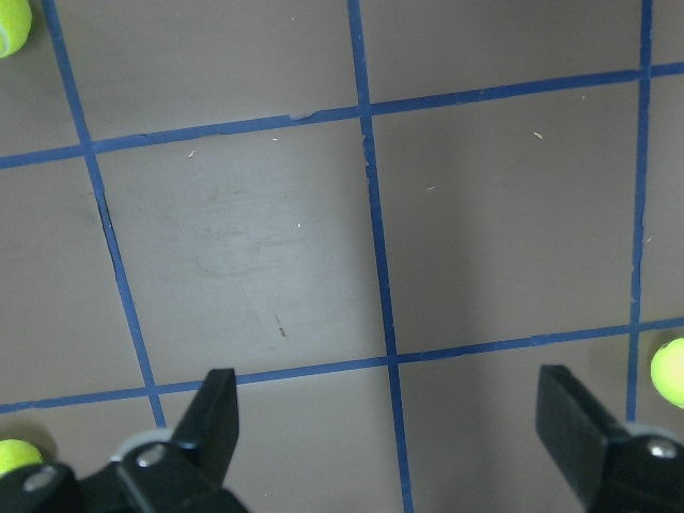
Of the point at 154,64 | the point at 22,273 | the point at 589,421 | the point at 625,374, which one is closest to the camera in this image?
the point at 589,421

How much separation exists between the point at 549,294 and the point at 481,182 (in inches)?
5.13

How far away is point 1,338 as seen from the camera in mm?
472

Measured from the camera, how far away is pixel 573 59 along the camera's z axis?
16.38 inches

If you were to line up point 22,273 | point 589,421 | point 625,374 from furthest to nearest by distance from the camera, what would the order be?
point 625,374, point 22,273, point 589,421

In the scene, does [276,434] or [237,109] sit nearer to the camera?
[237,109]

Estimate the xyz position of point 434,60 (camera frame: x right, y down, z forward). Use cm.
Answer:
(6.9, -16.1, 41.3)

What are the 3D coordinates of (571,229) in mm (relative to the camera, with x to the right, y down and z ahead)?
(202, -23, 458)

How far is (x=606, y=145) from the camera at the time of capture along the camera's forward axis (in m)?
0.438

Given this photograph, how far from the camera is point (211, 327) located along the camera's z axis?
475 mm

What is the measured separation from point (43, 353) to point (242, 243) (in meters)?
0.224

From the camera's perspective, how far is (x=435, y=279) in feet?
1.537

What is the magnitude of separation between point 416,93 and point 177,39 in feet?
0.653

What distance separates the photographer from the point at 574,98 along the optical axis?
425mm

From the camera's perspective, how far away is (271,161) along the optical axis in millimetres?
433

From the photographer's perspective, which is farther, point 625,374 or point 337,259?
point 625,374

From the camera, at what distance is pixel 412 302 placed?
18.69 inches

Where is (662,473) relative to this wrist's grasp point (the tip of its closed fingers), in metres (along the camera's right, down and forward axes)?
(0.046, 0.002, -0.068)

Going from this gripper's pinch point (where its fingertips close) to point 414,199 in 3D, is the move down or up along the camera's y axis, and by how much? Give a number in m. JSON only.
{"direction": "up", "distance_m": 0.088}

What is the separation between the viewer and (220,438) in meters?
0.126

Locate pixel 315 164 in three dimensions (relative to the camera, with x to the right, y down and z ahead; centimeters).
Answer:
(-3.0, -7.9, 43.4)

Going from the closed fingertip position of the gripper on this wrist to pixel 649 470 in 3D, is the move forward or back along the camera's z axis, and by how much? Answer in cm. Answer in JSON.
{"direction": "back", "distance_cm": 6.7}

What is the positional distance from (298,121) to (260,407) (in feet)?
0.925

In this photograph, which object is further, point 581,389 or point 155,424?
point 155,424

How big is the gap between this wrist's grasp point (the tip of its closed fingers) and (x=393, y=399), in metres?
0.362

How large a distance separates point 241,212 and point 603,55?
335mm

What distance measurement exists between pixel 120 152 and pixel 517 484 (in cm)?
51.8
